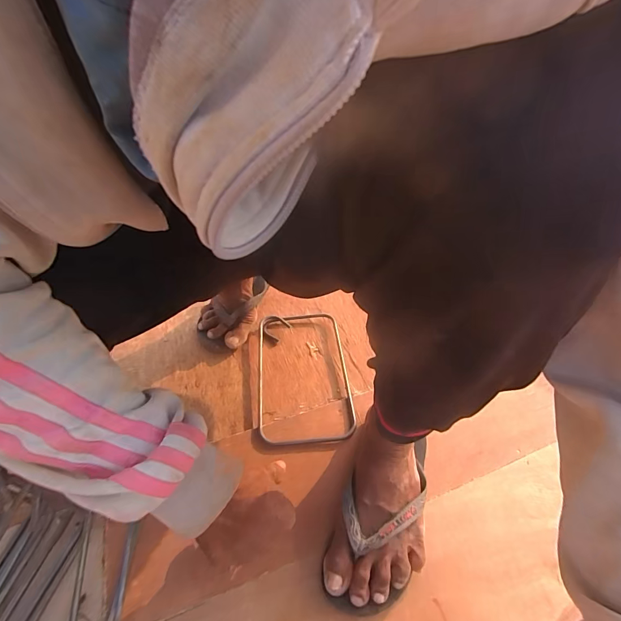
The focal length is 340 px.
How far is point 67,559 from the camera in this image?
1.247 feet

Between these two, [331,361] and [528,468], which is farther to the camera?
[331,361]

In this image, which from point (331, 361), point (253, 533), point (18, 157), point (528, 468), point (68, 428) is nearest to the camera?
point (18, 157)

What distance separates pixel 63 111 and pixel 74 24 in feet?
0.13

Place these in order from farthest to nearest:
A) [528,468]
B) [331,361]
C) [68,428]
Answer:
[331,361], [528,468], [68,428]

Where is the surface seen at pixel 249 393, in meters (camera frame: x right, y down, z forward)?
(-0.094, 0.133, 0.548)

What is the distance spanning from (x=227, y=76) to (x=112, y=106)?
0.08 metres

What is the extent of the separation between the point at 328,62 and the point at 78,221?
165mm

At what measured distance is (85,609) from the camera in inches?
13.73

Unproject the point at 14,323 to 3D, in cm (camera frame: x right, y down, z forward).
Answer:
(-17.1, 0.8, 21.0)

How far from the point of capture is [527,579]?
373 millimetres

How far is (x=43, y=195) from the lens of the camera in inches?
6.48

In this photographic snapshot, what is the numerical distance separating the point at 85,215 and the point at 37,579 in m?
0.41

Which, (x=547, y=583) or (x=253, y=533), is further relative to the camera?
(x=547, y=583)

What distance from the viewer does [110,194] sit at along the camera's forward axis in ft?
0.59

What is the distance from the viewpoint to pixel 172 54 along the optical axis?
8.5 cm

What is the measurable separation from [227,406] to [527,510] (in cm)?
43.8

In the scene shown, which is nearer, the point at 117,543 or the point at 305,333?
the point at 117,543

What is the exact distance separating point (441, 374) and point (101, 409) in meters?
0.24

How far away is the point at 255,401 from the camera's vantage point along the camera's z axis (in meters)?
0.53

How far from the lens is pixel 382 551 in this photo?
360 millimetres

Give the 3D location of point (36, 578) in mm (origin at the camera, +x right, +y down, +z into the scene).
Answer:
(-282, 279, 366)

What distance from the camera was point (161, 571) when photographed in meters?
0.37
